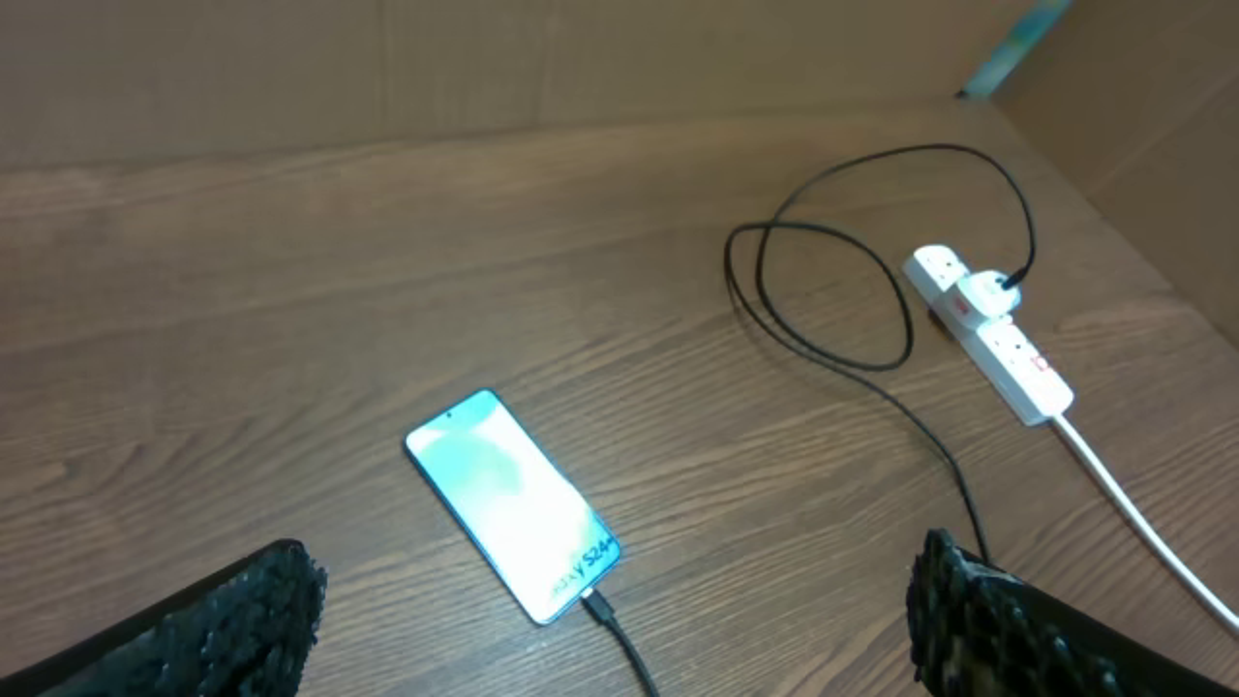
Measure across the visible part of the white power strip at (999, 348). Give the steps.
Physical size: about 20.5 cm
Endpoints: (919, 250), (1054, 415)
Size in pixels = sqrt((1054 - 919)^2 + (415 - 250)^2) = 213 px
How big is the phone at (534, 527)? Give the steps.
Physical size: about 15.5 cm
Endpoints: (448, 411), (582, 591)
Size in pixels = sqrt((582 - 448)^2 + (591 - 411)^2) = 224 px
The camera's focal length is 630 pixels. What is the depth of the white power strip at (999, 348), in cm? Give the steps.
Distance = focal length * physical size / size in pixels = 630 * 20.5 / 213 = 60.6 cm
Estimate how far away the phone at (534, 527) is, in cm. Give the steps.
Distance = focal length * physical size / size in pixels = 630 * 15.5 / 224 = 43.6 cm
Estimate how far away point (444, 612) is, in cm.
38.7
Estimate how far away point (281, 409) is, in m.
0.429
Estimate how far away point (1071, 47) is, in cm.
86.0
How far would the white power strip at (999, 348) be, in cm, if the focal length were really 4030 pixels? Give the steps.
Distance = focal length * physical size / size in pixels = 4030 * 20.5 / 213 = 387.9 cm
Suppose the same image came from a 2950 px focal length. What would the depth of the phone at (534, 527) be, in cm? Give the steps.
Distance = focal length * physical size / size in pixels = 2950 * 15.5 / 224 = 204.1 cm
